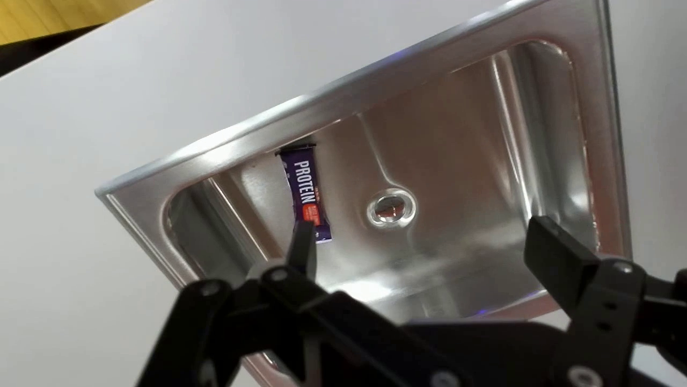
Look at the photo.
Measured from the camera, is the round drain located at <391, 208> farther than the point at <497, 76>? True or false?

True

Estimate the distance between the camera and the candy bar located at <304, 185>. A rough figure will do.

0.49 m

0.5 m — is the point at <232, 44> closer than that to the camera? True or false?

True

